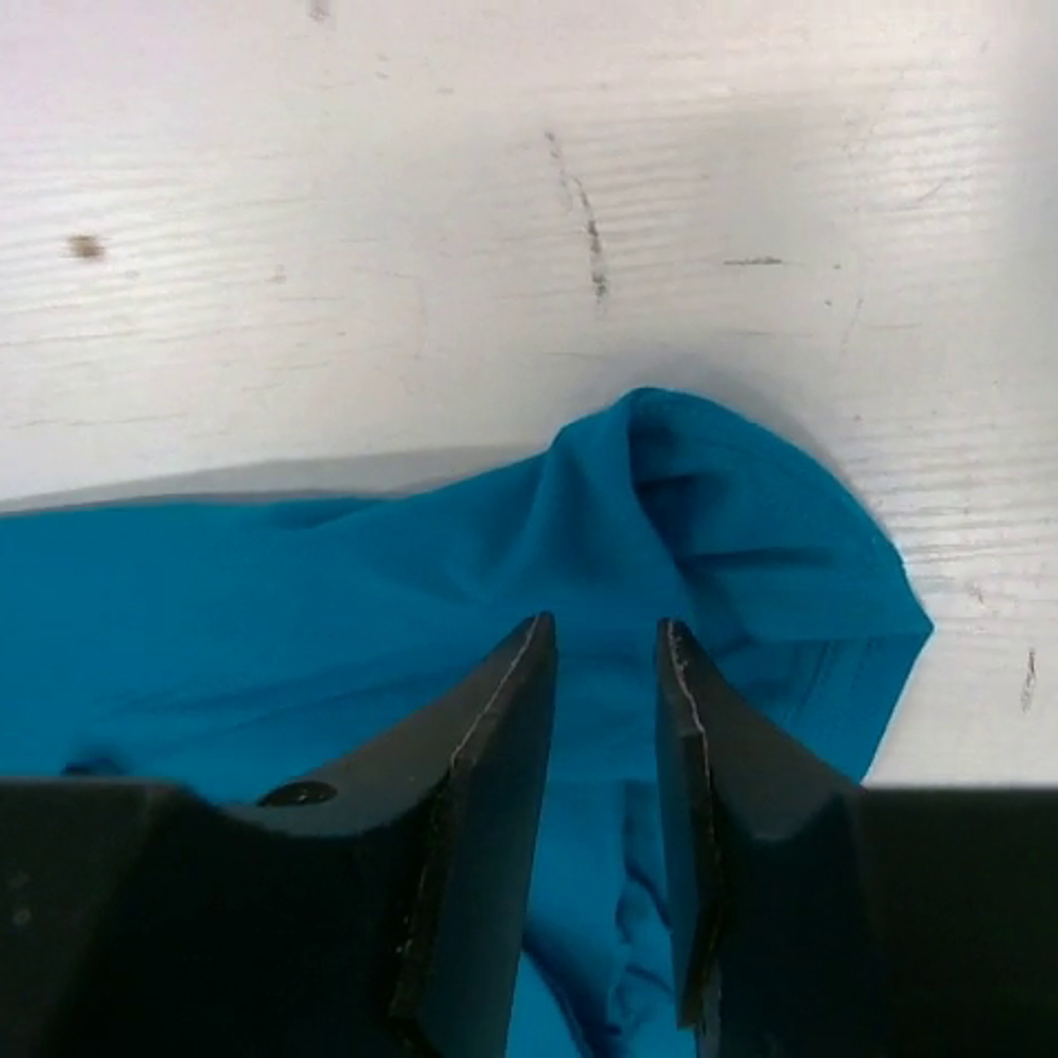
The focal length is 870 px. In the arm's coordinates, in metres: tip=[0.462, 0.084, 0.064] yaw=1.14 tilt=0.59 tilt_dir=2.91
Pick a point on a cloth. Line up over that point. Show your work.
Cloth: pixel (214, 649)
Spot straight below the gripper: (629, 575)
Offset right in the image ≈ -0.102 m
Offset up in the image ≈ -0.027 m
Image right, in the arm's axes = (cos(yaw), sin(yaw)) = (cos(1.14), sin(1.14)) = (0.418, 0.909)
Image up, in the arm's axes = (-sin(yaw), cos(yaw)) = (-0.909, 0.418)
Move = offset right × image right + offset up × image up = -0.102 × (0.418, 0.909) + (-0.027) × (-0.909, 0.418) = (-0.018, -0.104) m
Target = tip + move = (0.462, 0.084) + (-0.018, -0.104) = (0.444, -0.020) m
Length of the move = √((-0.018)² + (-0.104)²) = 0.106 m
Lined up before moving (within 0.02 m)? 0.106 ≥ 0.02, so no
